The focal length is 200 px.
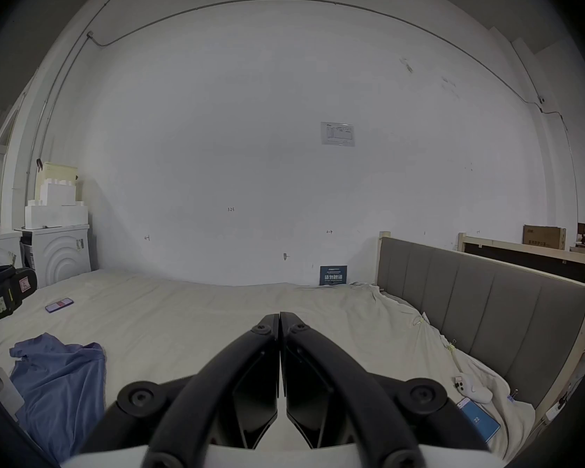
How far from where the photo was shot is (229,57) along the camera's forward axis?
1068mm

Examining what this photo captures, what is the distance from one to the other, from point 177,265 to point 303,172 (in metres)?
1.04

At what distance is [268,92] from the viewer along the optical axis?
112.5 cm

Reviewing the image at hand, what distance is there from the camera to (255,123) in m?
1.14

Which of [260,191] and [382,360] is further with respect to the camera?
[260,191]

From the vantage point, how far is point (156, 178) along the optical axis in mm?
1132

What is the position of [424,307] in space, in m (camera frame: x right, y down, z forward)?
(0.532, 0.294, 0.651)

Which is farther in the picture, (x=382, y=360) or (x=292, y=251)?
(x=292, y=251)

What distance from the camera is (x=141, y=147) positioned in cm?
109.8

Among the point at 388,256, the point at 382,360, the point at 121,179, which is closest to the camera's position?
the point at 382,360

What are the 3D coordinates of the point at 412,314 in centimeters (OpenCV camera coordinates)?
(49.0, 32.6, 67.4)

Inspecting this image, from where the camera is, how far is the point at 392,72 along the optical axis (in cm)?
115.4

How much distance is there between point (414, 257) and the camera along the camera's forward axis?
2.577ft

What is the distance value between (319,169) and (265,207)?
415 mm

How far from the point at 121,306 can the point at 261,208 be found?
94.4 centimetres

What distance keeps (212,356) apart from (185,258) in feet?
2.85

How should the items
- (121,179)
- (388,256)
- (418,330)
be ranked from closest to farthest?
(418,330) < (388,256) < (121,179)

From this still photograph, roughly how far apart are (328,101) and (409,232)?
108.1cm

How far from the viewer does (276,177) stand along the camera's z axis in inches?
46.64

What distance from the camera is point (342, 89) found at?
115.2 cm

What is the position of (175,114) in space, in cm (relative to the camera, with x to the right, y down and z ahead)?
(-83.6, -85.9, 109.4)

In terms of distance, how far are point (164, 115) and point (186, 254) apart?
1.05m
